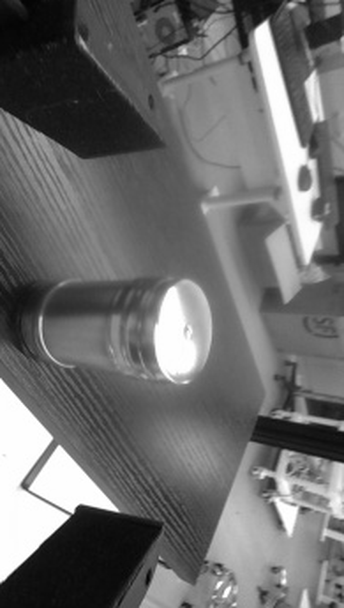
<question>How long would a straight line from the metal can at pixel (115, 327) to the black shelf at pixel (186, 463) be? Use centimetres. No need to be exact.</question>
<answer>20 cm</answer>
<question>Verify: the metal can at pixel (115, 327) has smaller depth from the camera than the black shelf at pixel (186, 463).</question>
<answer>yes</answer>
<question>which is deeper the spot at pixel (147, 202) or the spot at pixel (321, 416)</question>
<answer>the spot at pixel (321, 416)</answer>
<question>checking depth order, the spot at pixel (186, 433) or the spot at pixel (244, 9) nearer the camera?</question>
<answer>the spot at pixel (186, 433)</answer>
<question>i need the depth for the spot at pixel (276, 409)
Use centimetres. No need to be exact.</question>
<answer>308 cm</answer>
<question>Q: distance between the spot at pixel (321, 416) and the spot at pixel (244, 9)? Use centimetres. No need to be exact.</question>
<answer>310 cm</answer>
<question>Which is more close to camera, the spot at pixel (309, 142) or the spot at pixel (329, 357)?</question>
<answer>the spot at pixel (309, 142)</answer>
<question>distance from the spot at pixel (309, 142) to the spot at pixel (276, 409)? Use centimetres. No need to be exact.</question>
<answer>221 cm</answer>
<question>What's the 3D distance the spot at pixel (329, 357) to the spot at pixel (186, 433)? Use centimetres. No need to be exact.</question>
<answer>274 cm</answer>
